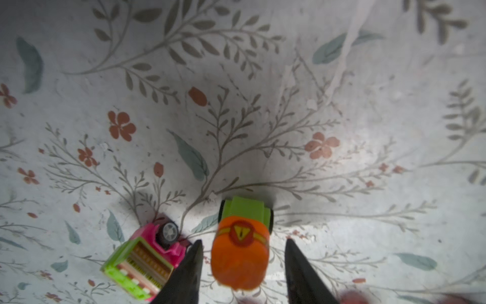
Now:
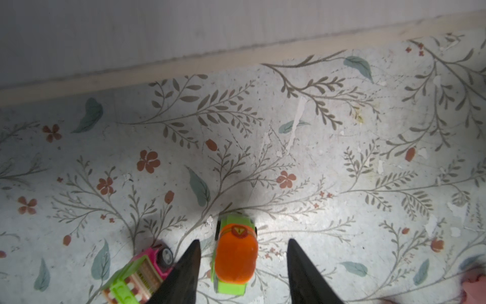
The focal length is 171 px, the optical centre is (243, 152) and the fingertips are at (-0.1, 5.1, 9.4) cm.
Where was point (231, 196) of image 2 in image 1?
[236, 169]
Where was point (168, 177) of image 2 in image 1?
[150, 145]
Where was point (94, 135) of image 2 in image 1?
[48, 95]
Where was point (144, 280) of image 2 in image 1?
[137, 267]
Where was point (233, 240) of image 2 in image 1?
[232, 249]
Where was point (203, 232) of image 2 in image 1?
[206, 209]
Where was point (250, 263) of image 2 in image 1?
[257, 276]
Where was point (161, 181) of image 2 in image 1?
[144, 151]
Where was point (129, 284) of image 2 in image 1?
[122, 270]
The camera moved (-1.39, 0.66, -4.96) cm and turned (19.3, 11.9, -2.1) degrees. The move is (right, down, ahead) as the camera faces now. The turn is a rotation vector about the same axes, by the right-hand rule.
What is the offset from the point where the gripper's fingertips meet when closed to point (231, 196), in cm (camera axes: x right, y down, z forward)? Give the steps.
Same point in image 1: (236, 169)
Lens distortion: small
With the camera's turn undone = (236, 169) rotated by (-19.3, -11.9, 2.1) degrees = (195, 233)
Parallax in y = 233 - 196 = 37 px
Pixels from centre = 233 - 152 = 81 px
Depth = (focal length · move down - pixels from centre · move ahead) / parallax = (171 · 0.66 - 81 · (-4.96)) / 37 = (112.86 - (-401.76)) / 37 = 514.62 / 37 = 13.9 cm
Right of the camera ≈ -1.0 cm
Down from the camera ≈ 3.3 cm
Offset = (right, down, depth) - fingertips = (-1.0, 3.3, 13.9) - (-0.1, 5.1, 9.4) = (-0.9, -1.8, 4.5) cm
Is that point where the fingertips would close? no
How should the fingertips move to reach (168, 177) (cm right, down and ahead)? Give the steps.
Same point in image 1: (150, 145)
Lens distortion: small
With the camera's turn undone = (150, 145) rotated by (-19.3, -11.9, 2.1) degrees = (90, 203)
Parallax in x = 90 - 168 = -78 px
Pixels from centre = 90 - 243 = -153 px
Depth = (focal length · move right - pixels from centre · move ahead) / parallax = (171 · (-1.39) - (-153) · (-4.96)) / (-78) = (-237.69 - 758.88) / (-78) = -996.57 / (-78) = 12.8 cm
Right of the camera ≈ -5.6 cm
Down from the camera ≈ 1.7 cm
Offset = (right, down, depth) - fingertips = (-5.6, 1.7, 12.8) - (-0.1, 5.1, 9.4) = (-5.5, -3.4, 3.4) cm
Is that point where the fingertips would close? no
